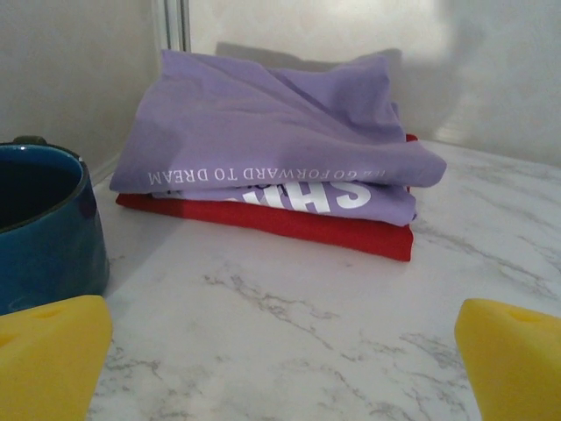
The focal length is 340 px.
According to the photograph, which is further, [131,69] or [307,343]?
[131,69]

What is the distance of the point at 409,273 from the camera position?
0.880 feet

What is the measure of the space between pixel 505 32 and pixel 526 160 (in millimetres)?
167

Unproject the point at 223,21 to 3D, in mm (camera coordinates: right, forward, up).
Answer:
(-78, 474, 261)

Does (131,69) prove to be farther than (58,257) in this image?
Yes

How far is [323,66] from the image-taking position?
469 millimetres

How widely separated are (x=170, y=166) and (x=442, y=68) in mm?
367

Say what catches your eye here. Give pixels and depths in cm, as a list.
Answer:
- dark blue mug (40, 223): 15.4 cm
- plain lavender shirt (272, 114): 32.1 cm
- red shirt (316, 223): 27.7 cm

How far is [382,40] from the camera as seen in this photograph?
1.414ft

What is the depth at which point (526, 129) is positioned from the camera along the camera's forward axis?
44.5 centimetres

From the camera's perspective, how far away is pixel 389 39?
428 mm

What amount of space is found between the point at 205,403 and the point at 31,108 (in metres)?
0.295

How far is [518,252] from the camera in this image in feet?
0.991

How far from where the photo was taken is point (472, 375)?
89 millimetres

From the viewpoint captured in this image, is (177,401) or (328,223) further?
(328,223)

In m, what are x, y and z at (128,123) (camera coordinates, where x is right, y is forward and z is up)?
(-0.199, 0.450, 0.113)

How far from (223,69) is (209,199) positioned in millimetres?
167

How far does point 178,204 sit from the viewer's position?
0.287m
